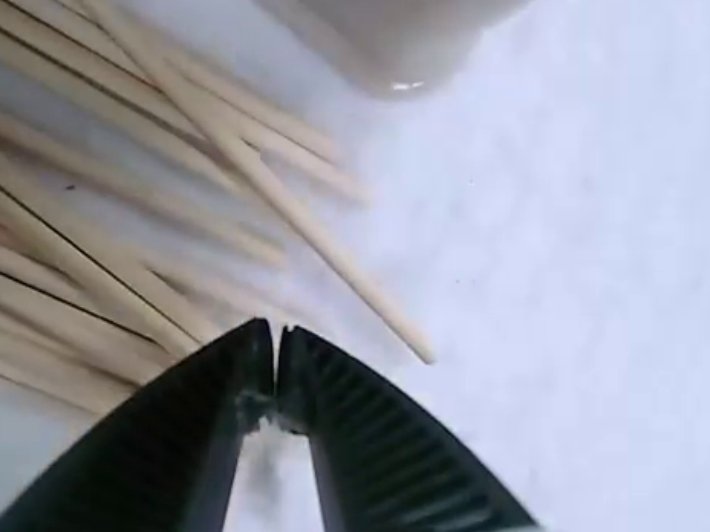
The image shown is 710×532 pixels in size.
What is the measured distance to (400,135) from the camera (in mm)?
185

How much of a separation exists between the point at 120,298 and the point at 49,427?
0.115ft

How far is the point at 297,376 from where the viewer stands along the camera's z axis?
0.126 m

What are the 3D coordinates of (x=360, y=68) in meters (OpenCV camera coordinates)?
(0.001, -0.052, 0.182)

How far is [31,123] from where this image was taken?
0.162 meters

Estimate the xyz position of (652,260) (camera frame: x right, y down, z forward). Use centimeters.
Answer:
(8.4, -0.1, 19.9)

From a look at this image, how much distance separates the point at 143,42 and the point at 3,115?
3.7cm

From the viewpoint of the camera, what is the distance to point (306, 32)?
0.179 meters

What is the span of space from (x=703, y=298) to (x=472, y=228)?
7.2 centimetres

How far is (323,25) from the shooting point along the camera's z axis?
0.176 meters

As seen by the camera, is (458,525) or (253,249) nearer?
(458,525)

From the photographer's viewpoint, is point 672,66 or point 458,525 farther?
point 672,66

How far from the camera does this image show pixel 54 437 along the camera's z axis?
16.2cm

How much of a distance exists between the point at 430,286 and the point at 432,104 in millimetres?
49

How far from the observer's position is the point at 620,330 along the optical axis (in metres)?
0.196

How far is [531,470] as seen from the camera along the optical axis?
7.40 inches

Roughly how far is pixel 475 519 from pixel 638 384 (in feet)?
0.414

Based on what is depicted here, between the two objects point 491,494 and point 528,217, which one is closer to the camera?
point 491,494

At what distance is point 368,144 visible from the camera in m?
0.183

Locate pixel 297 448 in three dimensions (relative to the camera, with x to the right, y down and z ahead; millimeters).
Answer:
(-14, 46, 172)
